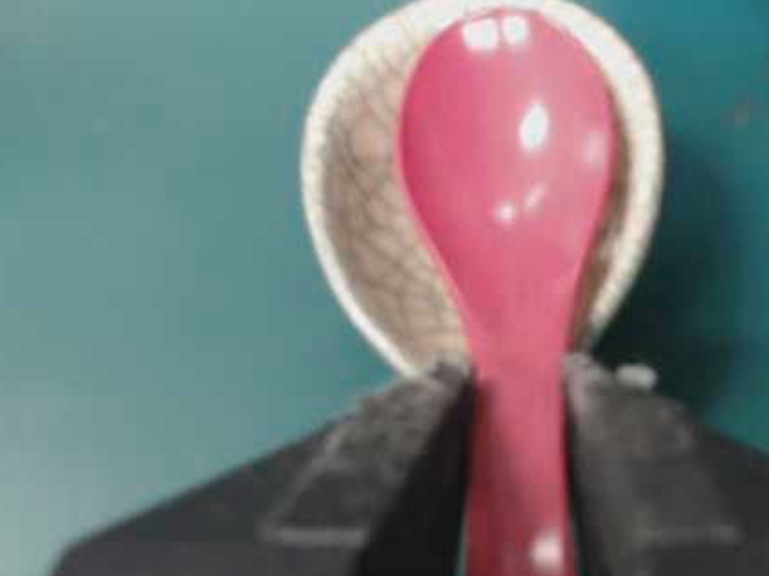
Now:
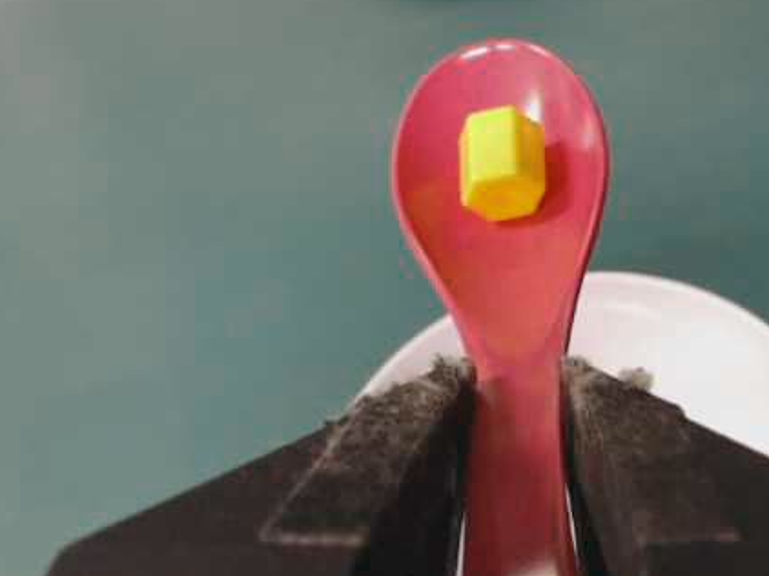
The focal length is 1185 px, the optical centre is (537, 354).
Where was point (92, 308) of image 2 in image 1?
out of view
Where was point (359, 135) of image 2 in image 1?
out of view
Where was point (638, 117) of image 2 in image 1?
out of view
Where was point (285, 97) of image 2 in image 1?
out of view
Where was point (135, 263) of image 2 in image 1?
out of view
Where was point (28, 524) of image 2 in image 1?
out of view
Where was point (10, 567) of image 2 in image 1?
out of view
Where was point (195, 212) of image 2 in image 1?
out of view
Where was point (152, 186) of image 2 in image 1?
out of view
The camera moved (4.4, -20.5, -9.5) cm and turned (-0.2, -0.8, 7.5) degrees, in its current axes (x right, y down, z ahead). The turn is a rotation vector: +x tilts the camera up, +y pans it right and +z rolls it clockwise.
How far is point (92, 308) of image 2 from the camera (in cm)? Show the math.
Same point in image 1: out of view, so can't triangulate
Estimated depth ≈ 47.1 cm
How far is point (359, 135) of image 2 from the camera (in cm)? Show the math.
Same point in image 1: out of view, so can't triangulate
Estimated depth ≈ 49.1 cm
